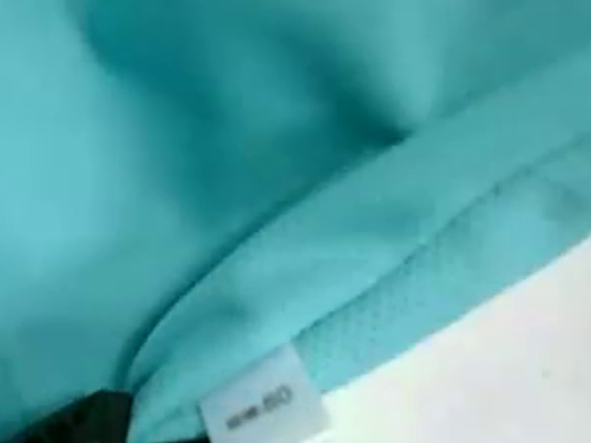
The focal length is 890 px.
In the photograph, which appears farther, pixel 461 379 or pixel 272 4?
pixel 461 379

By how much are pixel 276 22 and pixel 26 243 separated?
49 mm

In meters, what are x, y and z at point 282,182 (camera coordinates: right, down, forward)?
(-0.002, -0.006, 0.135)

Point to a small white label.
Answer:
(259, 410)

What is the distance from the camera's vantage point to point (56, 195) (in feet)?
0.429

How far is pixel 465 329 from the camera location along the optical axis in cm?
17.9

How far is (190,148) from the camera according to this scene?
13.3 centimetres

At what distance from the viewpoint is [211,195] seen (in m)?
0.135

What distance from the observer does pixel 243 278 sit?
127 mm

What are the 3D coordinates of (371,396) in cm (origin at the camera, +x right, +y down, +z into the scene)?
(1.5, 3.6, 18.2)

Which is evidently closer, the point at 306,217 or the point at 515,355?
the point at 306,217

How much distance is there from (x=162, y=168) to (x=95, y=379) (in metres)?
0.035

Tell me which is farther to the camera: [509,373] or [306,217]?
[509,373]

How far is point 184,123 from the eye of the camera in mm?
131

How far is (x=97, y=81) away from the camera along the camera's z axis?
0.127 meters

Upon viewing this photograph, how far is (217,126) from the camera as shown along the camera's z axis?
131mm

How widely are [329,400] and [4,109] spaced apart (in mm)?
90
